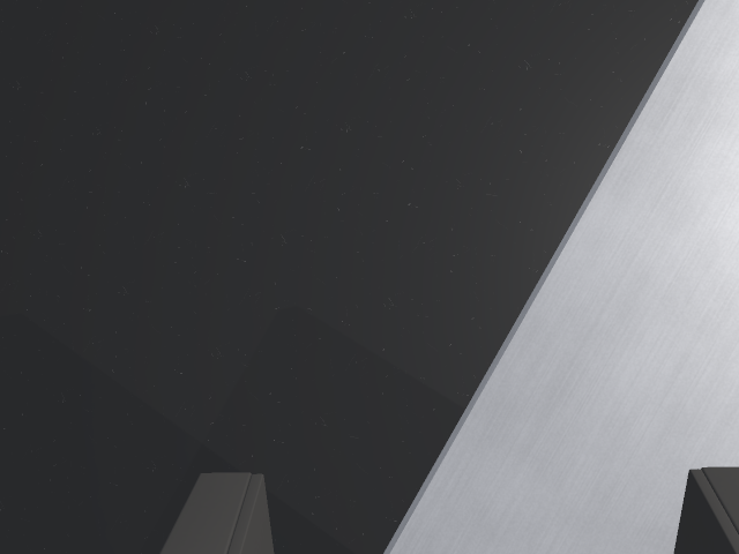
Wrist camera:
Question: Estimate the distance that separates the spot at pixel (x=392, y=230) and the spot at pixel (x=186, y=201). Give it in m. Format: JSON
Answer: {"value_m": 0.41}

Question: Tell me the distance between the camera and the spot at pixel (x=280, y=495). Give it in m. Format: JSON
Answer: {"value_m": 1.20}

Question: The spot at pixel (x=392, y=230) closer than 0.6 m to the lens? Format: JSON
Answer: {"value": false}

Question: Do you think the spot at pixel (x=551, y=364) or the spot at pixel (x=202, y=115) is closer to the camera? Format: JSON
Answer: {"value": "spot at pixel (x=551, y=364)"}

Question: Give me the depth of the spot at pixel (x=5, y=8). Give it in m. Format: JSON
Answer: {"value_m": 1.53}

Question: What's the depth to the spot at pixel (x=186, y=201) (m)? Format: JSON
Answer: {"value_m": 1.34}

Question: What depth does the camera see the spot at pixel (x=135, y=224) at (m)? Format: JSON
Answer: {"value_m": 1.36}

Question: Let me check the distance from the spot at pixel (x=280, y=495) to the spot at pixel (x=202, y=115). Give it in m. Format: JSON
Answer: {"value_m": 0.72}

